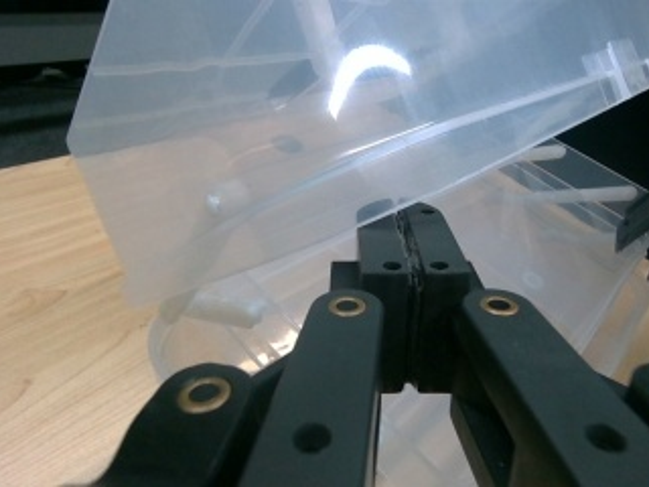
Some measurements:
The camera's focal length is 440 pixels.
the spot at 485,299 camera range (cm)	7.6
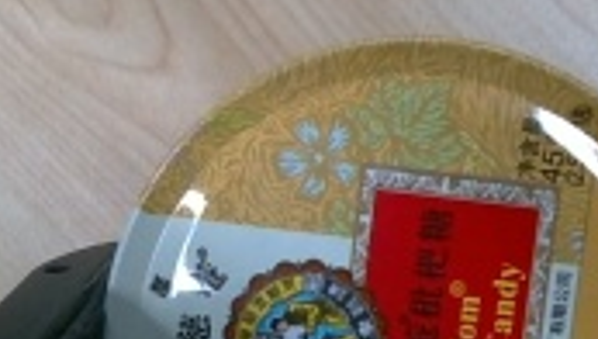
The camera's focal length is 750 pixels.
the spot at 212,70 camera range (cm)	13.5
